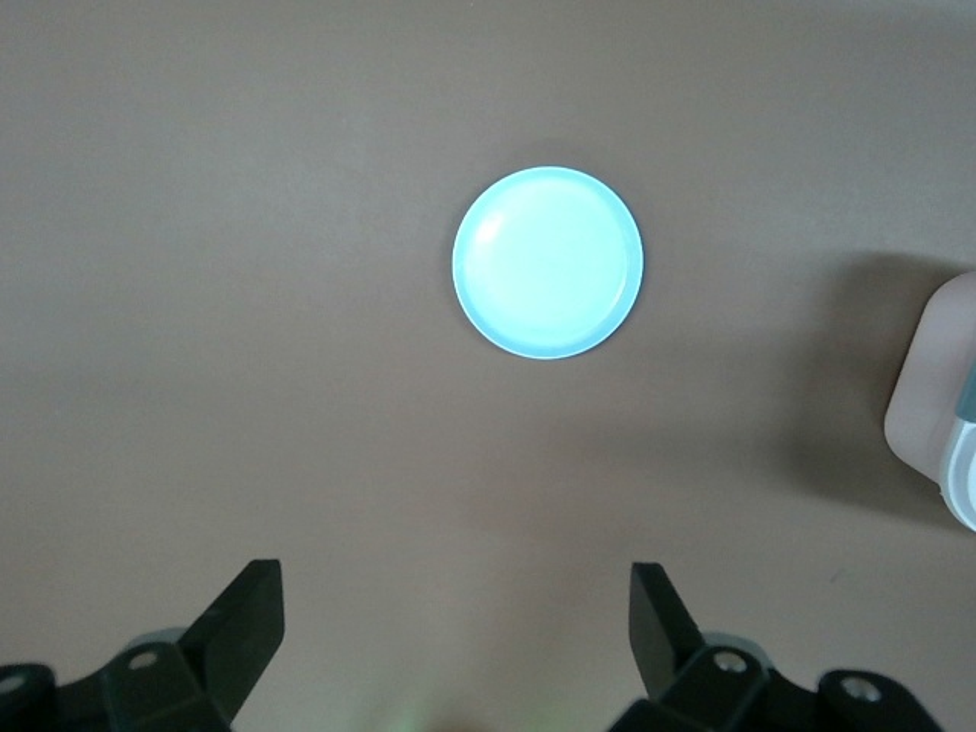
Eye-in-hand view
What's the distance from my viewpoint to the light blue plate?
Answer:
approx. 0.586 metres
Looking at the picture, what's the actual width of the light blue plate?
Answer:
approx. 0.185 metres
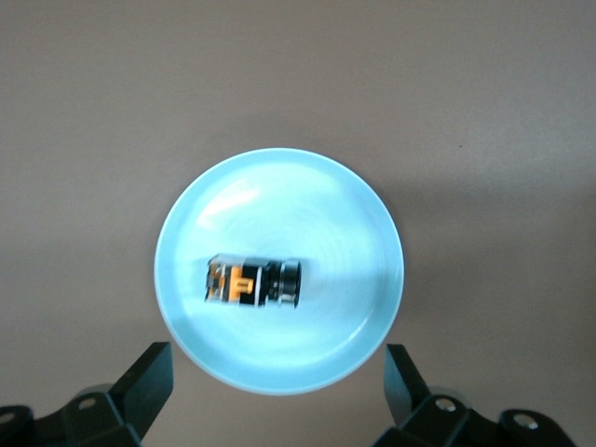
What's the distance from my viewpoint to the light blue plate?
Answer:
approx. 0.277 metres
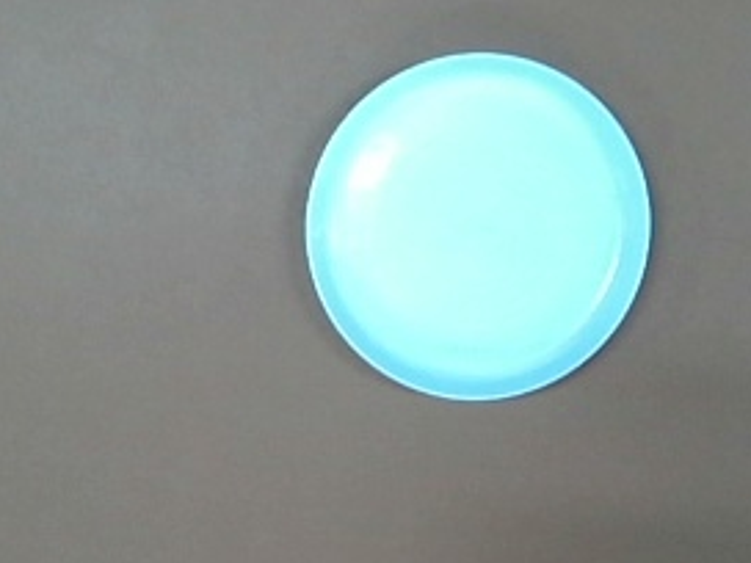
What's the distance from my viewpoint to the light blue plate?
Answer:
approx. 0.588 metres
